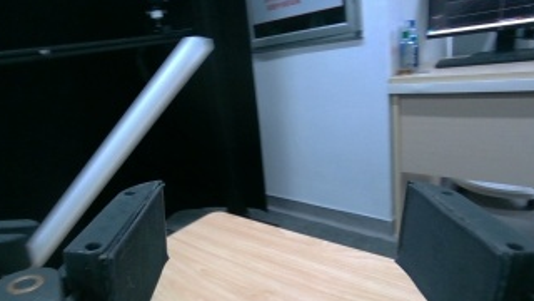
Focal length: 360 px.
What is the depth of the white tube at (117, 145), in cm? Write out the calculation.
True size ≈ 17.2 cm
Opposite edges: (30, 259), (202, 37)
Apparent size = √((202 − 30)² + (259 − 37)²) = 281 px
Distance from the camera = focal length × true size / apparent size = 360 × 17.2 / 281 = 22.0 cm
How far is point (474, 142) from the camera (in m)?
1.370
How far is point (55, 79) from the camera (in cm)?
144.9
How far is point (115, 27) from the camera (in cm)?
158.0
